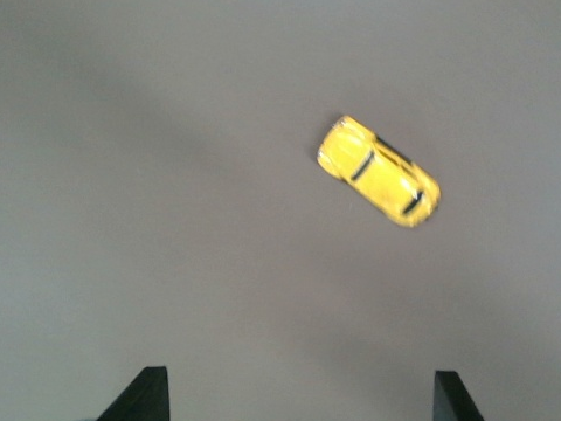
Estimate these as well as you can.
> How far should the end effector advance along its axis to be level with the yellow beetle car seen at column 353, row 153? Tell me briefly.
Close to 7.9 inches.
> Left of the end effector or right of it, where's the yellow beetle car seen at column 353, row 153? Tell me briefly.
Right for the yellow beetle car seen at column 353, row 153.
